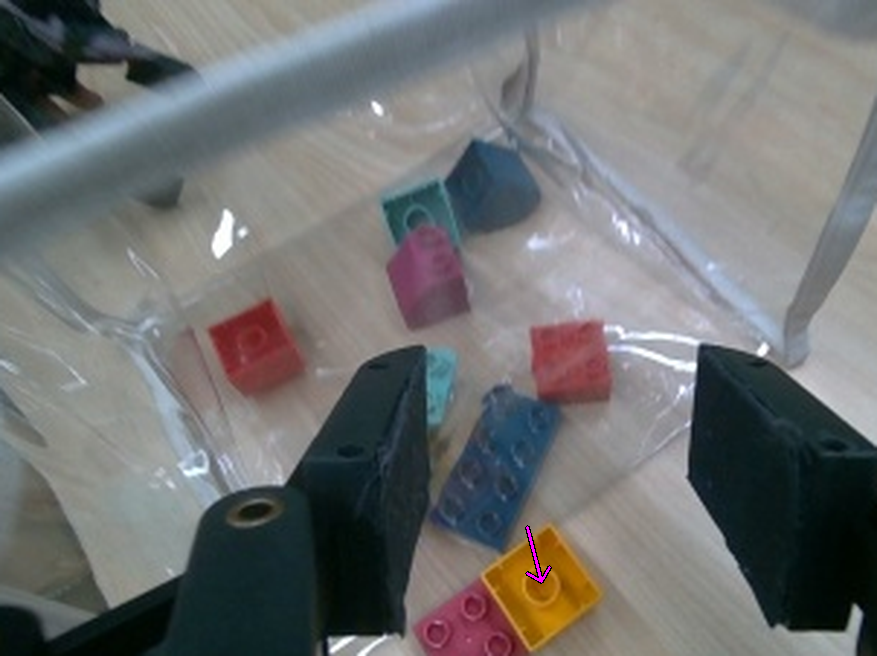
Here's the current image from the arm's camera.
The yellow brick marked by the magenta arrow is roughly 3.3 centimeters across.
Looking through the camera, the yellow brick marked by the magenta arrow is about 22.7 centimeters away.
